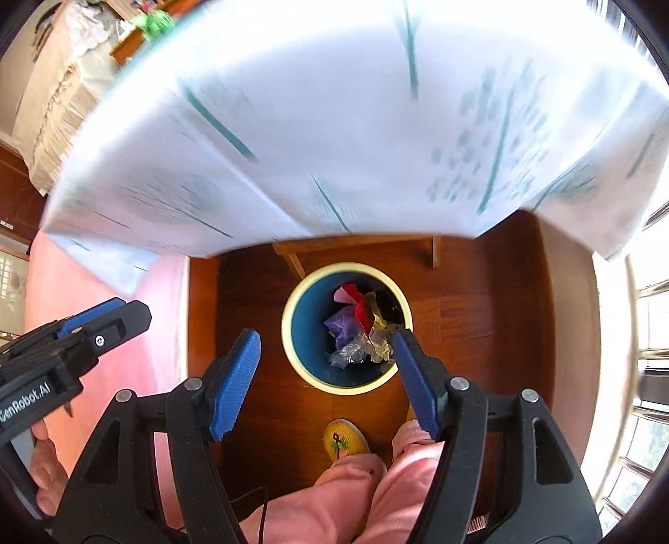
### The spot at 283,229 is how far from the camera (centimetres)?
21.3 centimetres

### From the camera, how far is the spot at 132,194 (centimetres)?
13.7 centimetres

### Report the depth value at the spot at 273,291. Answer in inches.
31.9 inches

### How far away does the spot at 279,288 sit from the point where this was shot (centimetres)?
80.5 centimetres

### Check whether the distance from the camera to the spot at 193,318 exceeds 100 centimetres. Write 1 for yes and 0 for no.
0

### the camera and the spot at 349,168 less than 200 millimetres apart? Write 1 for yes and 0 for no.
1

